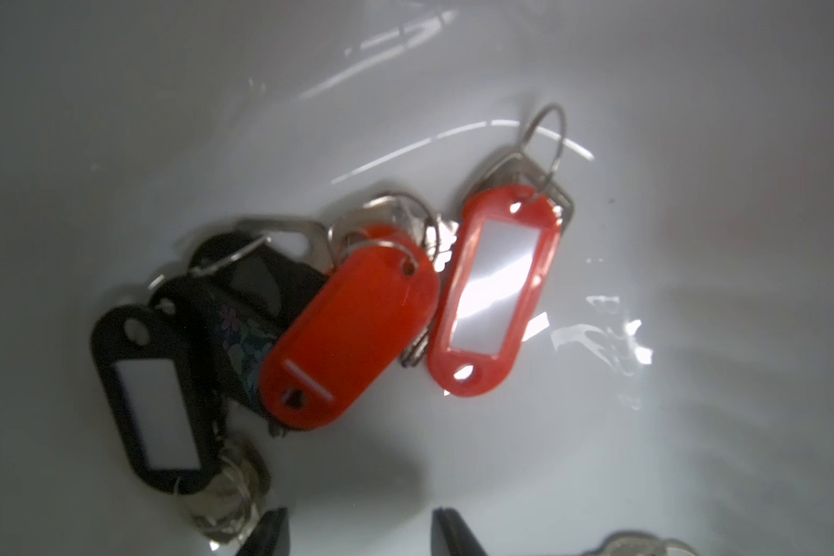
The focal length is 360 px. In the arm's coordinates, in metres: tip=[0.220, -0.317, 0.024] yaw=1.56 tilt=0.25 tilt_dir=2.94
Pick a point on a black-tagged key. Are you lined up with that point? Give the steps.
Black-tagged key: pixel (159, 385)
Spot straight below the gripper: (369, 493)
Offset right in the image ≈ -0.054 m
Offset up in the image ≈ 0.035 m
Image right, in the arm's axes = (cos(yaw), sin(yaw)) = (cos(1.56), sin(1.56)) = (0.011, 1.000)
Image up, in the arm's axes = (-sin(yaw), cos(yaw)) = (-1.000, 0.011)
Move = offset right * image right + offset up * image up = -0.054 * (0.011, 1.000) + 0.035 * (-1.000, 0.011) = (-0.036, -0.054) m
Goal = tip + move = (0.220, -0.317) + (-0.036, -0.054) = (0.184, -0.371) m
Length of the move = sqrt((-0.036)^2 + (-0.054)^2) = 0.065 m
Lined up (within 0.02 m)? 0.065 >= 0.02, so no
